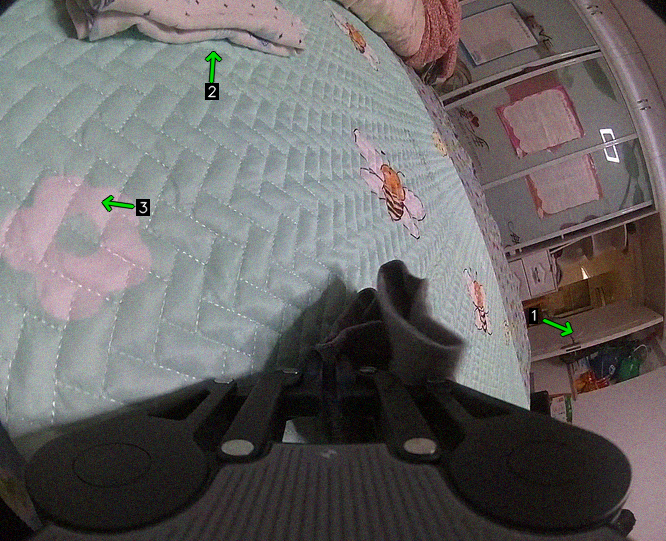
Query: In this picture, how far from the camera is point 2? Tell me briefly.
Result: 15.3 cm from the camera.
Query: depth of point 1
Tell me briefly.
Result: Estimated at 235.4 cm.
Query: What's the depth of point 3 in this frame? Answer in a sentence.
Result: Point 3 sits about 8.7 cm away.
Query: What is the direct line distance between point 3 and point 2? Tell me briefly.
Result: Approximately 13.8 cm.
